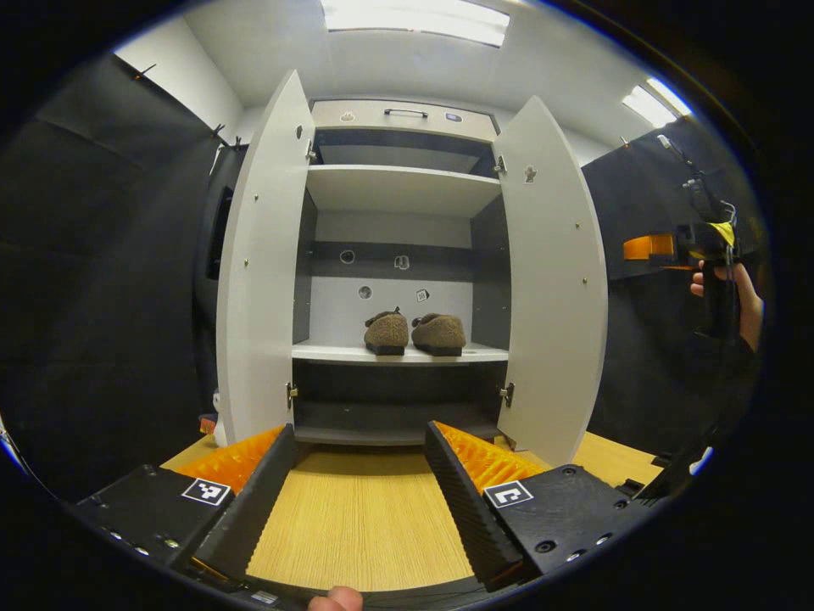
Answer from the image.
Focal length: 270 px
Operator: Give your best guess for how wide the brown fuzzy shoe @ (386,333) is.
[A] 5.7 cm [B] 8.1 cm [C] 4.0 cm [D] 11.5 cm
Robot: [B]
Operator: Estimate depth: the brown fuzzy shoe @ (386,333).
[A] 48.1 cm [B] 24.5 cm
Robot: [A]
